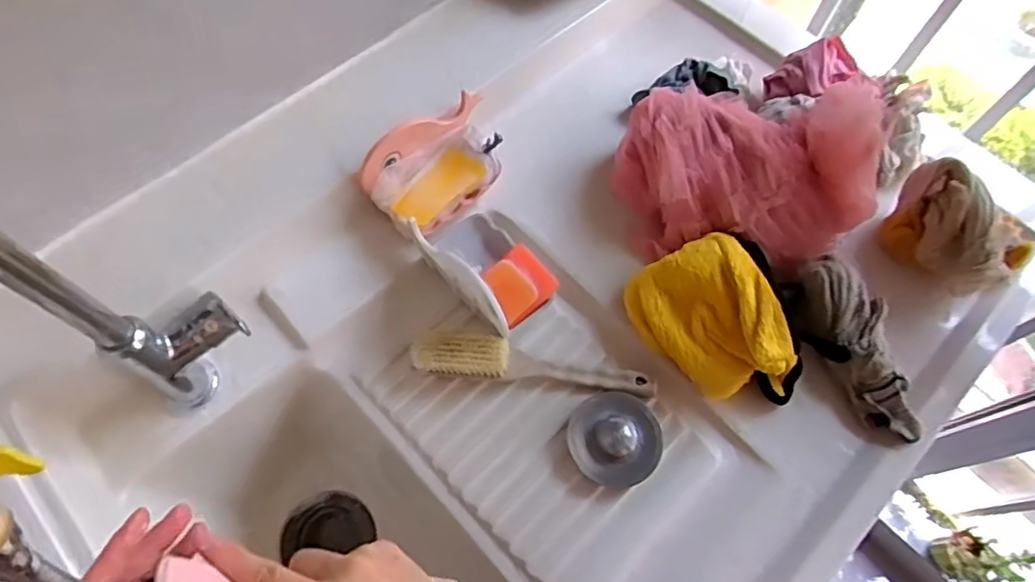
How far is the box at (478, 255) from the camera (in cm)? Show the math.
Opposite edges: (395, 219), (514, 329)
True size across the line of sight ≈ 15.9 cm
Apparent size = √((514 - 395)² + (329 - 219)²) = 162 px
Focal length ≈ 610 px
Depth = focal length · true size / apparent size = 610 · 15.9 / 162 = 59.9 cm
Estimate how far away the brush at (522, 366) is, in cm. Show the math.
Opposite edges: (410, 349), (648, 377)
True size across the line of sight ≈ 22.7 cm
Apparent size = √((648 - 410)² + (377 - 349)²) = 240 px
Depth = focal length · true size / apparent size = 610 · 22.7 / 240 = 57.7 cm
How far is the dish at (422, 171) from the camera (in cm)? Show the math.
Opposite edges: (372, 202), (498, 132)
True size across the line of sight ≈ 14.8 cm
Apparent size = √((498 - 372)² + (202 - 132)²) = 144 px
Depth = focal length · true size / apparent size = 610 · 14.8 / 144 = 62.7 cm
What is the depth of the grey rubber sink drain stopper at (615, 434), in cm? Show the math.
Opposite edges: (614, 391), (614, 488)
True size across the line of sight ≈ 8.8 cm
Apparent size = 488 - 391 = 97 px
Depth = focal length · true size / apparent size = 610 · 8.8 / 97 = 55.3 cm
